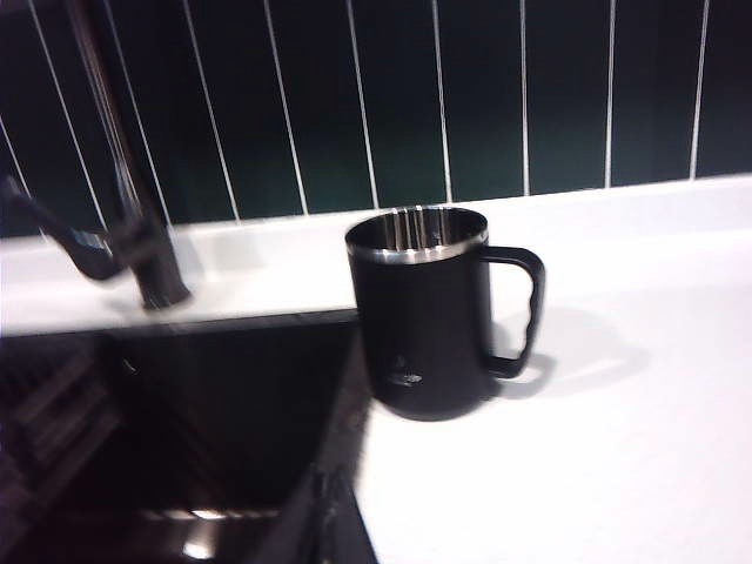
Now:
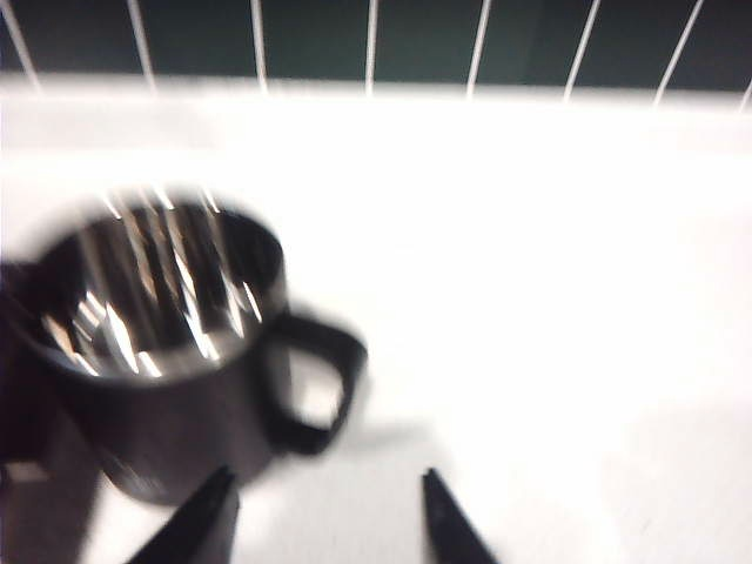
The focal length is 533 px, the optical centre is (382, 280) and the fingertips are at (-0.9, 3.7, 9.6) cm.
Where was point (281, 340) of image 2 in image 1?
[484, 263]
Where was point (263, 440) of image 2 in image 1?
[475, 360]
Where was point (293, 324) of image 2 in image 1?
[491, 249]
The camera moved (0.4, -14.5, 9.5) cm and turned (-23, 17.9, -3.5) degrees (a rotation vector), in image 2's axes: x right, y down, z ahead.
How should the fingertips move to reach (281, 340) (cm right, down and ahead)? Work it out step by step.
Match in image 1: (484, 263)
Lens distortion: small
Without the rotation = (484, 263) rotated by (23, -17.9, 3.5) degrees = (323, 35)
Parallax in y = 35 - 340 = -305 px
Pixels from centre = 35 - 280 = -245 px
Depth = (focal length * move down - pixels from centre * move ahead) / parallax = (533 * (-14.5) - (-245) * 9.5) / (-305) = (-7728.5 - (-2327.5)) / (-305) = -5401 / (-305) = 17.7 cm
Right of the camera = (x - centre x) * depth / focal length = (281 - 382) * 17.7 / 533 = -3.4 cm
Down from the camera = (y - centre y) * depth / focal length = (340 - 280) * 17.7 / 533 = 2.0 cm
From the fingertips = (right, down, depth) - fingertips = (-3.4, 2.0, 17.7) - (-0.9, 3.7, 9.6) = (-2.5, -1.7, 8.1) cm
Between the fingers? no
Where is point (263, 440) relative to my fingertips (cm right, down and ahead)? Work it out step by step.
Match in image 1: (475, 360)
Lens distortion: small
Without the rotation = (475, 360) rotated by (23, -17.9, 3.5) degrees = (307, 141)
Parallax in y = 141 - 440 = -299 px
Pixels from centre = 141 - 280 = -139 px
Depth = (focal length * move down - pixels from centre * move ahead) / parallax = (533 * (-14.5) - (-139) * 9.5) / (-299) = (-7728.5 - (-1320.5)) / (-299) = -6408 / (-299) = 21.4 cm
Right of the camera = (x - centre x) * depth / focal length = (263 - 382) * 21.4 / 533 = -4.8 cm
Down from the camera = (y - centre y) * depth / focal length = (440 - 280) * 21.4 / 533 = 6.4 cm
From the fingertips = (right, down, depth) - fingertips = (-4.8, 6.4, 21.4) - (-0.9, 3.7, 9.6) = (-3.9, 2.7, 11.8) cm
Between the fingers? no
